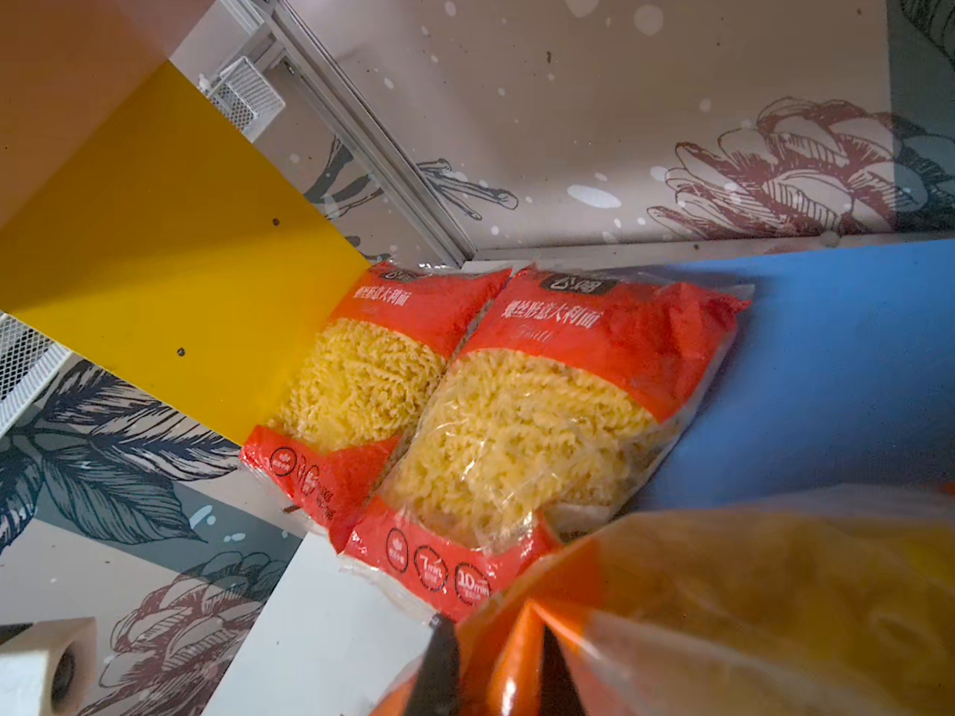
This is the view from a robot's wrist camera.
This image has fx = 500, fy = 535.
Q: If the goal is to get the blue board located at (922, 362) nearer the photo's vertical midline, should I tap its left or right side?
A: right
Q: For a grab at the centre of this view, which way should the robot correct to get the blue board located at (922, 362), left or right?
A: right
